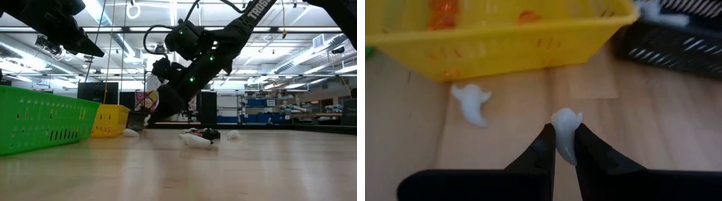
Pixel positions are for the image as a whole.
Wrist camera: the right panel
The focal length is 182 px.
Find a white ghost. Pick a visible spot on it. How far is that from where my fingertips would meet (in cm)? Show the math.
Where the fingertips would meet: at (562, 132), depth ≈ 10.9 cm
White ghost: at (565, 134), depth ≈ 10.0 cm
Ahead = object depth - fingertip depth = 10.0 - 10.9 = -0.9 cm
Right of the fingertips ≈ 0.1 cm
Down from the fingertips ≈ 0.0 cm
Distance = √(ahead² + right² + down²) = √((-0.9)² + 0.1² + 0.0²) = 0.9 cm
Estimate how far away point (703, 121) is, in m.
0.15
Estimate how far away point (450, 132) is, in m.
0.12
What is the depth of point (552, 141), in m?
0.08
